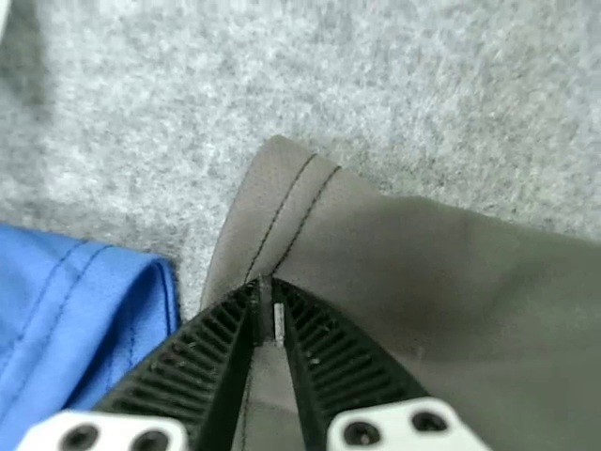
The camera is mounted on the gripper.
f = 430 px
(1) Less than 4.5 cm from the camera: is that where the point at <384, 363> is?
Solution: no
(2) Less than 6 cm from the camera: is that where the point at <345, 264> is?
Solution: no
(3) Less than 21 cm from the camera: is that where the point at <87, 215> is?
Solution: yes
(4) Less than 5 cm from the camera: is that where the point at <486, 44> is?
Solution: no
(5) Less than 8 cm from the camera: is that where the point at <246, 82> is?
Solution: no
(6) Less than 6 cm from the camera: is that where the point at <362, 306> is?
Solution: no
(7) Could you work out the distance between the point at <486, 44> and the point at <246, 82> (centimetres)?
Solution: 6.4 cm
(8) Give me the range from the camera to the point at <147, 340>. Give it in centimetres.
Solution: 12.5 cm
